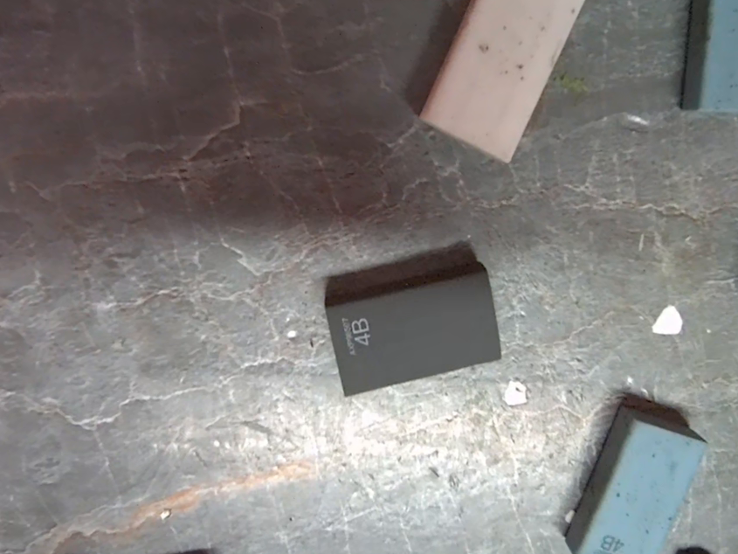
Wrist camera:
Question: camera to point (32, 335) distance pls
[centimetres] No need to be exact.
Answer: It's 16 cm away.

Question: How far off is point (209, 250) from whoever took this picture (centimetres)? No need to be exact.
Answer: Point (209, 250) sits about 16 cm away.

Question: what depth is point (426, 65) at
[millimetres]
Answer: Close to 150 mm.

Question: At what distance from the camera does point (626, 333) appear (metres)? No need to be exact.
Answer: Depth: 0.17 m.

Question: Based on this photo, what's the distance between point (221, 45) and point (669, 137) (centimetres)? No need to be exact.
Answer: About 12 cm, straight-line.

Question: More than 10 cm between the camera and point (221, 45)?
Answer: Yes.

